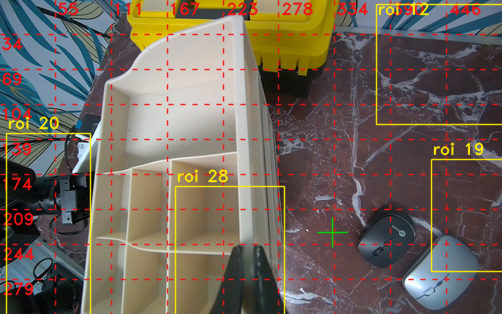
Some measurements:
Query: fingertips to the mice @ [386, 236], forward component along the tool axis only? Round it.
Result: Something like 14 centimeters.
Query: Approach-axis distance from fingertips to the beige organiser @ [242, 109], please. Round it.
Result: 4 centimeters or so.
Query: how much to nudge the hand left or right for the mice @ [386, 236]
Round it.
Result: Roughly 23 centimeters to the right for the mice @ [386, 236].
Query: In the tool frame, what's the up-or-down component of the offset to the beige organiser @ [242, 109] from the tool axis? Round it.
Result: Move 6 centimeters up.
